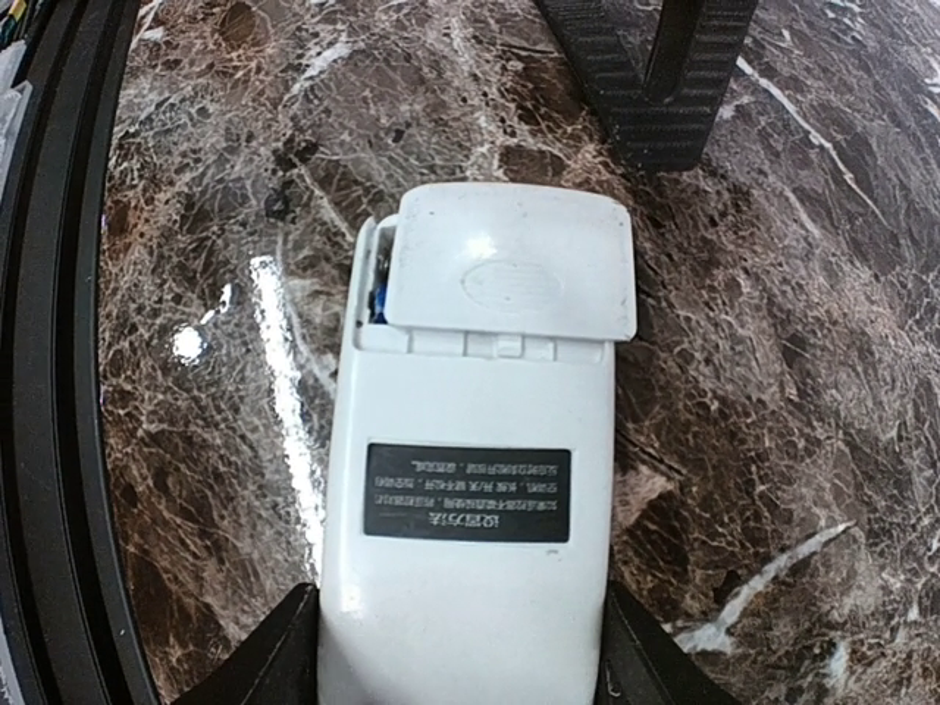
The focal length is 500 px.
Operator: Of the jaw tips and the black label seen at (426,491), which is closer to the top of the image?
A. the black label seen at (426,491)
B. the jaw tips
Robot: A.
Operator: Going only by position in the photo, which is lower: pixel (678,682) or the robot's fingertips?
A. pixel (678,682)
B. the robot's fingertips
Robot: A.
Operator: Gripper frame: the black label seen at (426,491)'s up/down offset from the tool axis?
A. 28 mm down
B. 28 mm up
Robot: B.
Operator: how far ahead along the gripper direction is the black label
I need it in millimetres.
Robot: 6 mm
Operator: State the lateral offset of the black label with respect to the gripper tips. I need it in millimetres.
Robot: 6 mm left
